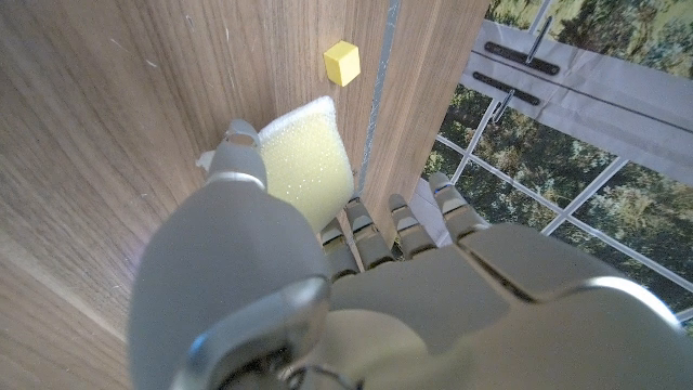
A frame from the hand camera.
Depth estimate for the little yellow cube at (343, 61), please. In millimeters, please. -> Roughly 229 millimeters from the viewpoint.
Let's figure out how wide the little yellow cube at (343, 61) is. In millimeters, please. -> About 35 millimeters, judging by the image.
